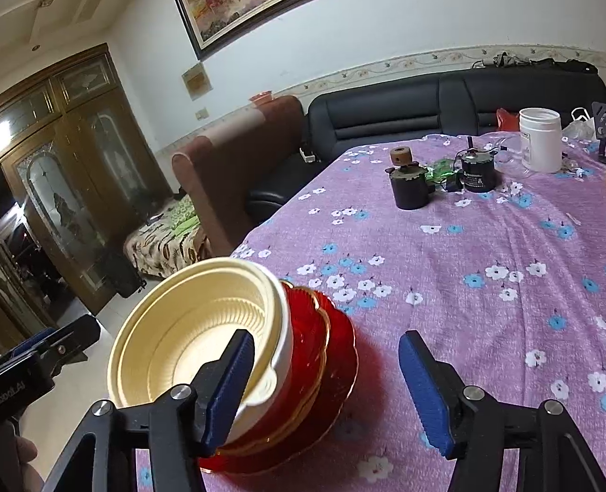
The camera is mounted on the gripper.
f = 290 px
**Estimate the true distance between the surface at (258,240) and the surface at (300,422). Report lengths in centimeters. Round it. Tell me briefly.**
Somewhere around 36 centimetres.

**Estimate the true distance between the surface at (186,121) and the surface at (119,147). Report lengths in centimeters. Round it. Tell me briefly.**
Somewhere around 92 centimetres.

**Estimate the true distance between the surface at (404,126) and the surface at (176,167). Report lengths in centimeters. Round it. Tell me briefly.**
Somewhere around 119 centimetres.

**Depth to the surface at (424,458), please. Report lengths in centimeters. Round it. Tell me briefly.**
15 centimetres or so.

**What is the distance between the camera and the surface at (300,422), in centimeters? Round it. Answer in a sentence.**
It's roughly 17 centimetres from the lens.

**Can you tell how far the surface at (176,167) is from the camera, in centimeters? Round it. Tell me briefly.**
Around 133 centimetres.

